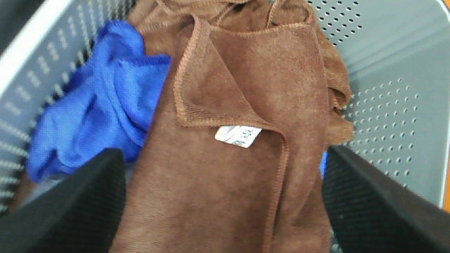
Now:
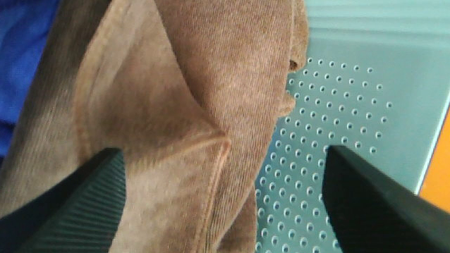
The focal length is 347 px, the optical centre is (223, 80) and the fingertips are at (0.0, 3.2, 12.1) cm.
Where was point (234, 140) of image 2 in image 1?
[295, 145]
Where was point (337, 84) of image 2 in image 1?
[381, 101]
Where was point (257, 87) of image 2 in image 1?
[305, 106]
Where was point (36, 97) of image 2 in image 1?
[160, 104]
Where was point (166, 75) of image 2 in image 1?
[231, 93]
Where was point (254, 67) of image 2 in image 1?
[300, 92]
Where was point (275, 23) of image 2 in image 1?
[307, 60]
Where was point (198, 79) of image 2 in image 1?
[262, 108]
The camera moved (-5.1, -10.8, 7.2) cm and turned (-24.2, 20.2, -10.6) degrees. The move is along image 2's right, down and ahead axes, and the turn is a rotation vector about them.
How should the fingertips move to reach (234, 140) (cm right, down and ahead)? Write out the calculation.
Same point in image 1: (295, 145)
Lens distortion: small
Without the rotation = (295, 145) rotated by (24.2, -20.2, 10.6) degrees = (171, -4)
Parallax in y = -4 - 140 = -144 px
Pixels from centre = -4 - 80 = -84 px
Depth = (focal length · move down - pixels from centre · move ahead) / parallax = (347 · (-10.8) - (-84) · 7.2) / (-144) = (-3747.6 - (-604.8)) / (-144) = -3142.8 / (-144) = 21.8 cm
Right of the camera = (x - centre x) · depth / focal length = (234 - 223) · 21.8 / 347 = 0.7 cm
Down from the camera = (y - centre y) · depth / focal length = (140 - 80) · 21.8 / 347 = 3.8 cm
From the fingertips = (right, down, depth) - fingertips = (0.7, 3.8, 21.8) - (0.0, 3.2, 12.1) = (0.7, 0.6, 9.7) cm
Between the fingers? no
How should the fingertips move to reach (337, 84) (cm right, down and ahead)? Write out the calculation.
Same point in image 1: (381, 101)
Lens distortion: small
Without the rotation = (381, 101) rotated by (24.2, -20.2, 10.6) degrees = (260, -30)
Parallax in y = -30 - 84 = -114 px
Pixels from centre = -30 - 80 = -110 px
Depth = (focal length · move down - pixels from centre · move ahead) / parallax = (347 · (-10.8) - (-110) · 7.2) / (-114) = (-3747.6 - (-792)) / (-114) = -2955.6 / (-114) = 25.9 cm
Right of the camera = (x - centre x) · depth / focal length = (337 - 223) · 25.9 / 347 = 8.5 cm
Down from the camera = (y - centre y) · depth / focal length = (84 - 80) · 25.9 / 347 = 0.3 cm
From the fingertips = (right, down, depth) - fingertips = (8.5, 0.3, 25.9) - (0.0, 3.2, 12.1) = (8.5, -2.9, 13.8) cm
Between the fingers? no
